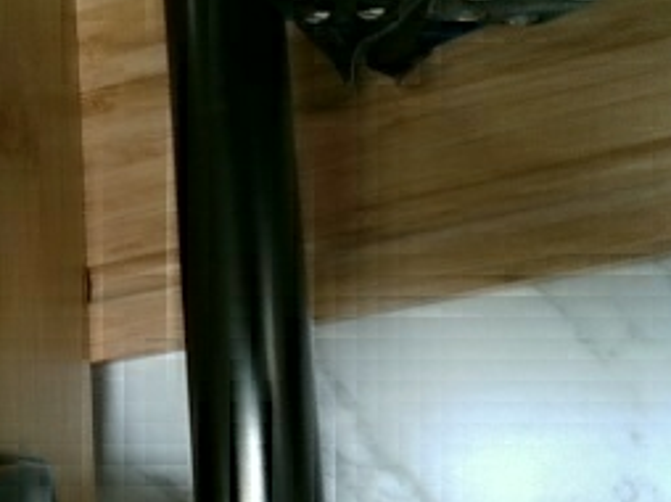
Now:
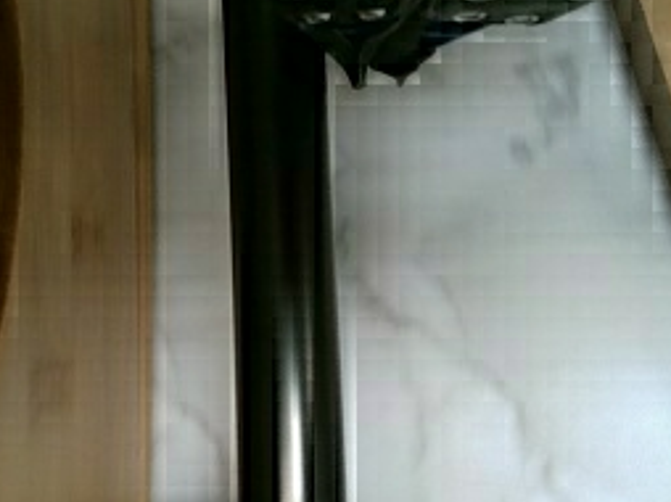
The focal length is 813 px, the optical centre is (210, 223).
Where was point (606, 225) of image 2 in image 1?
out of view
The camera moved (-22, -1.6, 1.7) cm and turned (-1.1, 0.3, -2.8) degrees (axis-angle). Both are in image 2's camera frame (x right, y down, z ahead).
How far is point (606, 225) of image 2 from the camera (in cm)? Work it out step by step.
Match in image 1: out of view, so can't triangulate
Depth ~ 22.2 cm
